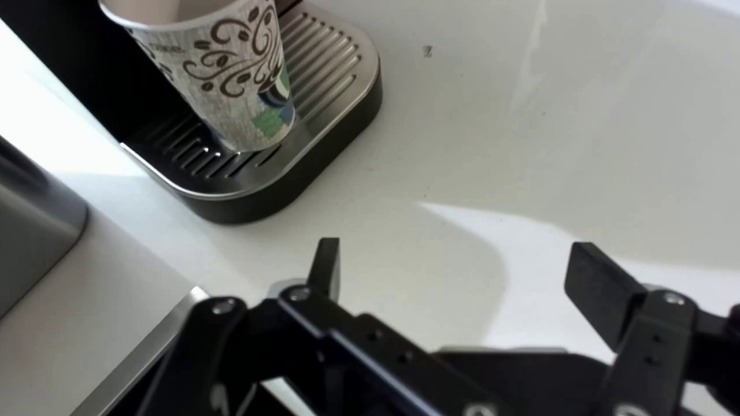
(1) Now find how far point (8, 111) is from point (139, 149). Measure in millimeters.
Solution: 198
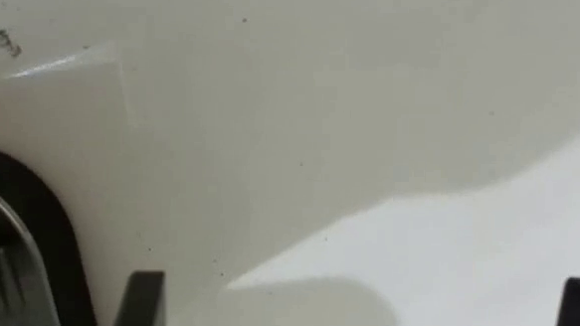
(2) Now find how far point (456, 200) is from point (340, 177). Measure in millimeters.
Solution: 52
